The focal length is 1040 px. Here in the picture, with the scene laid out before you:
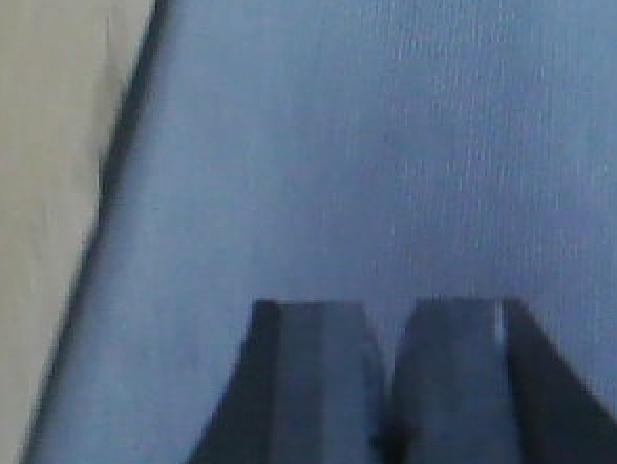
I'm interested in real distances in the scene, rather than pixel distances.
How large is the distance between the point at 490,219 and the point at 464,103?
0.193ft

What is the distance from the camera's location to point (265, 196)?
38.8cm

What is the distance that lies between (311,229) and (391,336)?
0.268 ft

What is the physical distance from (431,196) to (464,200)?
0.012 meters

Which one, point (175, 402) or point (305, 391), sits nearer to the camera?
point (305, 391)

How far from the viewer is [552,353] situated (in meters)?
0.099

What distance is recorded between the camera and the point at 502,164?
370 millimetres

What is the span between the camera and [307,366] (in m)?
0.099

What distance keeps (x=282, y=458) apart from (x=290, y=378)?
0.012m

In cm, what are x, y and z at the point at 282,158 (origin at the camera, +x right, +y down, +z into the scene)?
(-1.0, -2.8, 39.5)

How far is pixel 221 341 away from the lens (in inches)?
14.47

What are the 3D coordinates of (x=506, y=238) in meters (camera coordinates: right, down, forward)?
(0.068, 0.002, 0.354)

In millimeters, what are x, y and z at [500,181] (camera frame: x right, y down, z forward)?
(68, -17, 364)

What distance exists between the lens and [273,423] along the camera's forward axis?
0.092 m

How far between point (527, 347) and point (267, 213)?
28.7 cm

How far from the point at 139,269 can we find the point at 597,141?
16.7 centimetres

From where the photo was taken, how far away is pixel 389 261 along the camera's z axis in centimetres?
36.5

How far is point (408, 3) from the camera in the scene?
16.30 inches

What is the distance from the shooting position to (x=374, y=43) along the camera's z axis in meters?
0.410
